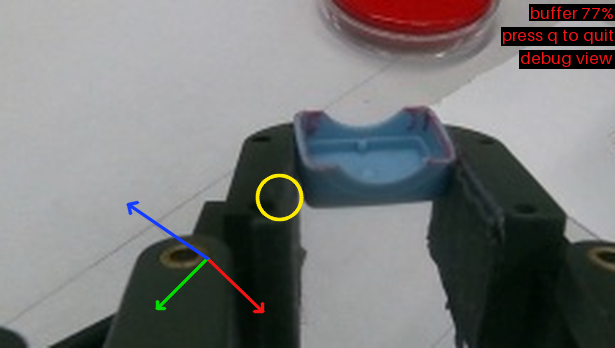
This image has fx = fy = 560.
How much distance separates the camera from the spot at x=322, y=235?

18.4 cm

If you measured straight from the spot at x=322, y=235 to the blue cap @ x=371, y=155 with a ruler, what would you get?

10.1 cm

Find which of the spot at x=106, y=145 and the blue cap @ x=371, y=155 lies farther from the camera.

The spot at x=106, y=145

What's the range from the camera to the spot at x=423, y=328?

16.3 cm

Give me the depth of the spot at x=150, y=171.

20.2 cm

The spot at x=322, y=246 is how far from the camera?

18.2 cm

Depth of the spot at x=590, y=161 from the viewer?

20.4 cm

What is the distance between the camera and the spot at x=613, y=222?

18.7 cm

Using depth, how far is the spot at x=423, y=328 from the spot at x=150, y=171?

10.9 cm

